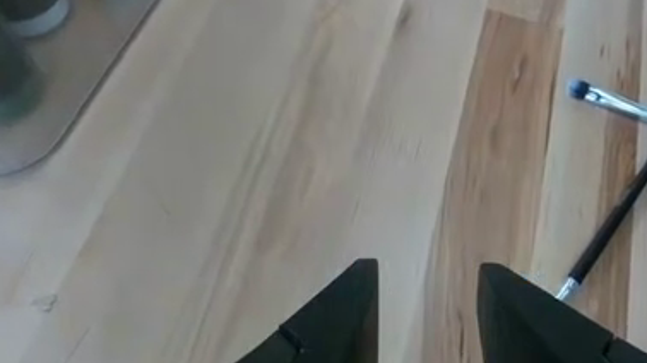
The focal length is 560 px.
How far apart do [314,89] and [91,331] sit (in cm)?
14.0

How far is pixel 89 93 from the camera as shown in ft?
0.861

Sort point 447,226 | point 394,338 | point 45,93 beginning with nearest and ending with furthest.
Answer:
point 394,338 → point 447,226 → point 45,93

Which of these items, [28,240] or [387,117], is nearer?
[28,240]

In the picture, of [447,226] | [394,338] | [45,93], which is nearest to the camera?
[394,338]

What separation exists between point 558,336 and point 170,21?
0.259 m

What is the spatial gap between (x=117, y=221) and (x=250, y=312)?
67 mm

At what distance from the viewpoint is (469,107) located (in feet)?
0.872

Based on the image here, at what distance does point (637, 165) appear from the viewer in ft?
0.829

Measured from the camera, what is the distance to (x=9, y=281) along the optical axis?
0.728ft

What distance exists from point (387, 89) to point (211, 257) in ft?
0.376

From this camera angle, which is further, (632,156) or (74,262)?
(632,156)

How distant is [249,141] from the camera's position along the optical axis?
254 millimetres

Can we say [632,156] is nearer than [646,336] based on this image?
No

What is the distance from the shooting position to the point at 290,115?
0.261 m

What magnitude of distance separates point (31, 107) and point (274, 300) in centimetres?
13.9

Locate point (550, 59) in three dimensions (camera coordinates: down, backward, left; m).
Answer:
(-0.064, -0.281, -0.119)

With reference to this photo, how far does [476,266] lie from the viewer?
0.227 m

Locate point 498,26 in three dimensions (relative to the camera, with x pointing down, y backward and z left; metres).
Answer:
(-0.083, -0.291, -0.094)

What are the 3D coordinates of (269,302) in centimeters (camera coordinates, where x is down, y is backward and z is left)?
(4.8, -22.0, 2.1)

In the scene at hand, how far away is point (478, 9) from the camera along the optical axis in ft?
0.971

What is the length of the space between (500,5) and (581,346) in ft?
0.876

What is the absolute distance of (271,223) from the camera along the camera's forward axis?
0.773 feet
